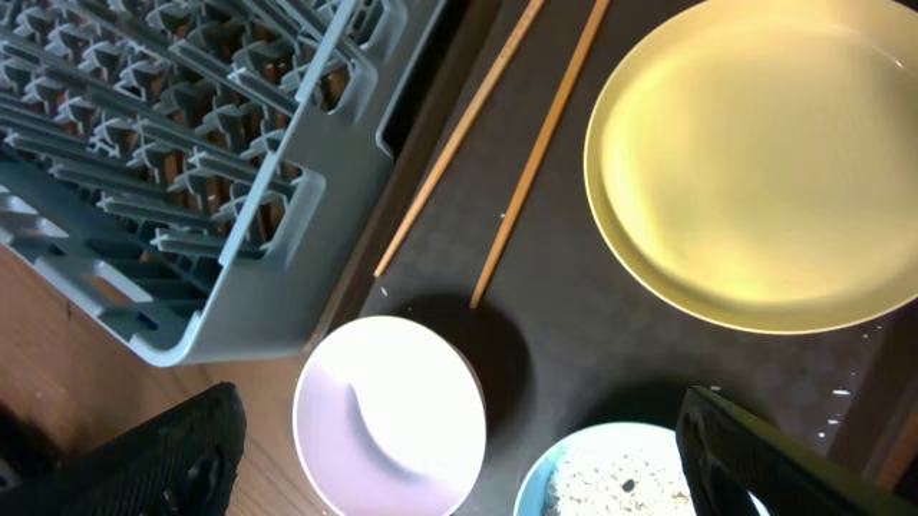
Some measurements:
Input: Suppose a camera move to centre the light blue bowl near (617, 480) is too small. Which side of centre will the light blue bowl near (617, 480) still be on, right or left?
1) left
2) right
Output: 2
Input: Reading the photo left to right like a line of English text, do you come to the round glossy yellow plate near (759, 158) after or before the photo's centre?
1) after
2) before
Output: 1
Input: Is the pixel column number of the light blue bowl near (617, 480) higher than that of the image's centre column?
1) no
2) yes
Output: 2
